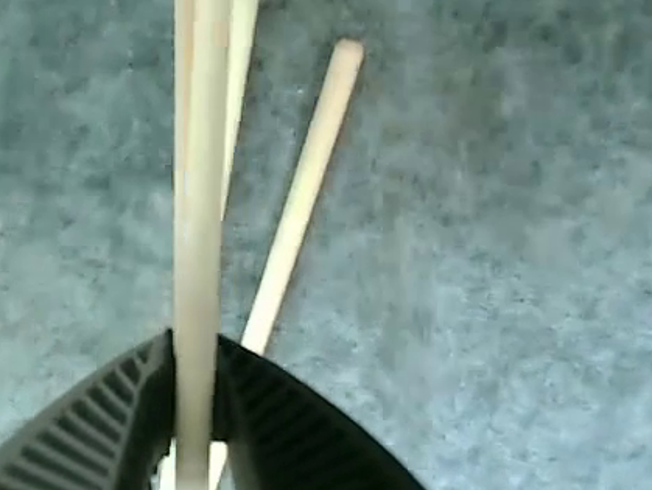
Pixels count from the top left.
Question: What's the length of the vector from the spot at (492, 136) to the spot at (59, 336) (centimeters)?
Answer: Best guess: 11.7 cm.

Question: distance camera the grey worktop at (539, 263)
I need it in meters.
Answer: Estimated at 0.172 m.

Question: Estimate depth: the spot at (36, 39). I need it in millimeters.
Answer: The depth is 151 mm.

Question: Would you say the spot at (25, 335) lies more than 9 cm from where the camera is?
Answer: Yes

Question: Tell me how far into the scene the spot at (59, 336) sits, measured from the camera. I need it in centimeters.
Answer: That's 17.6 cm.

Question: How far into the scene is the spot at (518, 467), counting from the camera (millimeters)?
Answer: Estimated at 193 mm.

